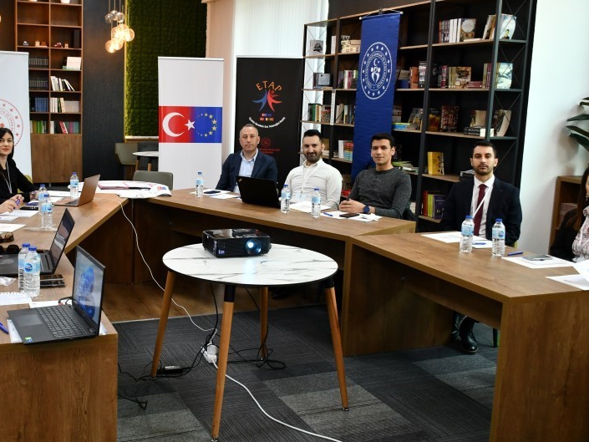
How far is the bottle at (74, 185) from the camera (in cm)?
533.8
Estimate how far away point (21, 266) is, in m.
2.77
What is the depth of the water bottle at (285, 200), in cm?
488.5
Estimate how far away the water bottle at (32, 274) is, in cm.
275.3
